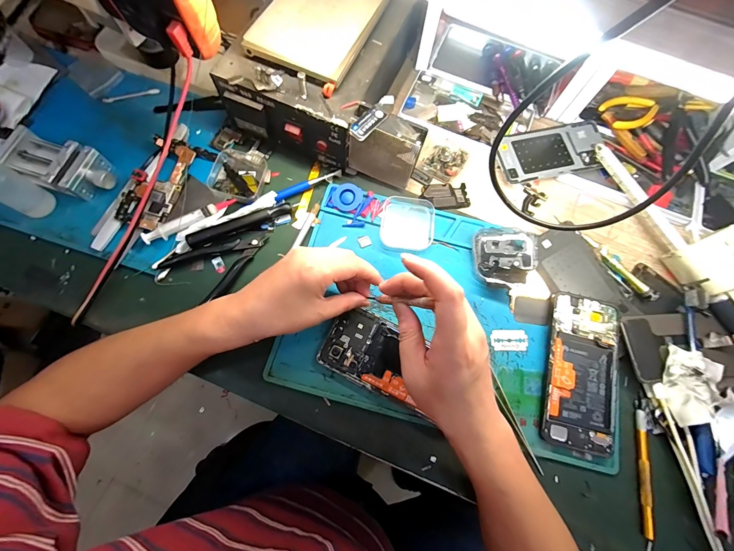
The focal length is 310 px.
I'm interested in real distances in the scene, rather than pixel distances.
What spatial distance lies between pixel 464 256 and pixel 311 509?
369 mm

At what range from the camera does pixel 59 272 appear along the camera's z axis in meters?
0.356

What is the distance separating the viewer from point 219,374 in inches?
12.95

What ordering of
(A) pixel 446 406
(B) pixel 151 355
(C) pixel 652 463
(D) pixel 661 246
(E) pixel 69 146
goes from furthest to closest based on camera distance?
(D) pixel 661 246 > (E) pixel 69 146 > (C) pixel 652 463 > (B) pixel 151 355 > (A) pixel 446 406

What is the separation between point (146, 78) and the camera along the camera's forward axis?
440 mm

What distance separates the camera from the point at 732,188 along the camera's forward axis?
43.7 cm

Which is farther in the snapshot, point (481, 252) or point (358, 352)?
point (481, 252)

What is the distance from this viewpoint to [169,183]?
0.388 m

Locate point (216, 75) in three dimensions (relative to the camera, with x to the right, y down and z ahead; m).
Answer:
(-0.165, -0.219, 0.344)

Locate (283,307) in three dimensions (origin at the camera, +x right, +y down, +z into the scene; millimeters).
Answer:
(-74, 29, 278)

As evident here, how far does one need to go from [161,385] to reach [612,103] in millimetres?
645

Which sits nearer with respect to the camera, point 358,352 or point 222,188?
point 358,352

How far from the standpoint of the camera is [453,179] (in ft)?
1.390

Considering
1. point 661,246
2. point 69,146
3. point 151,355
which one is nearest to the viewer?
point 151,355

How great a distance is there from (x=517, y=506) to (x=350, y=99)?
0.406 metres

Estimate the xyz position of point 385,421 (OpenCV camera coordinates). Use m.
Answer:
(0.019, 0.154, 0.331)

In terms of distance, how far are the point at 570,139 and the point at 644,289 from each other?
218 millimetres

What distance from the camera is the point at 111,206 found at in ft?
1.249

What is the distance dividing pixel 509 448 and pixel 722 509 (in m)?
0.235

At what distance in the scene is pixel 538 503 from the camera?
252 millimetres

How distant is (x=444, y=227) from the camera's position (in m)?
0.395

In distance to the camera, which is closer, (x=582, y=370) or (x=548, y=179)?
(x=582, y=370)

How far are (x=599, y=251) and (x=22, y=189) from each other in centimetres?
66.9
